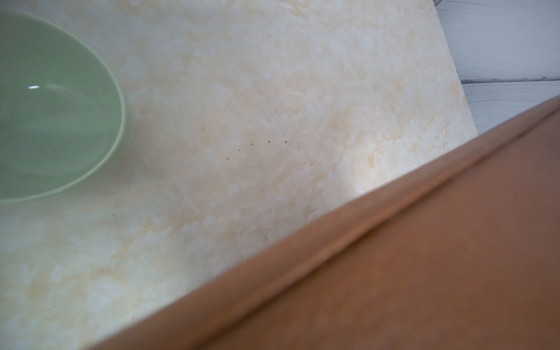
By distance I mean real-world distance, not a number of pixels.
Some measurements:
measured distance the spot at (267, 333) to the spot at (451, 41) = 678 millimetres.
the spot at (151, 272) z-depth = 176 millimetres.
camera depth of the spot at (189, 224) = 193 millimetres.
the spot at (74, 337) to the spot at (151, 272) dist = 62 millimetres.
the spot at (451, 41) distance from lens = 473 millimetres.
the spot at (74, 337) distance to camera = 151 millimetres.
